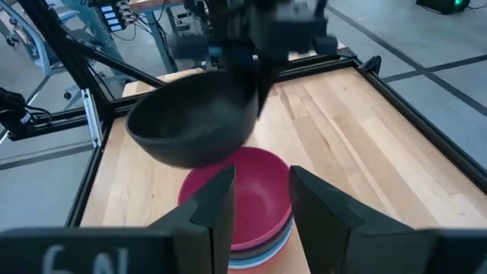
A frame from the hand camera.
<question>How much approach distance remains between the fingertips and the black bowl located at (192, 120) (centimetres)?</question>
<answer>22.3 cm.</answer>
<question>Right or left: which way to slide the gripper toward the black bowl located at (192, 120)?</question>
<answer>Left.</answer>
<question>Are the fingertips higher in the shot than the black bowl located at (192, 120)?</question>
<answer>No.</answer>
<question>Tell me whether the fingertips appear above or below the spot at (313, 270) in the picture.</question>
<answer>Above.</answer>
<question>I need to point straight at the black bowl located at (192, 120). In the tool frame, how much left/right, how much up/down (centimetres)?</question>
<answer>Left by 8.0 cm; down by 4.2 cm.</answer>
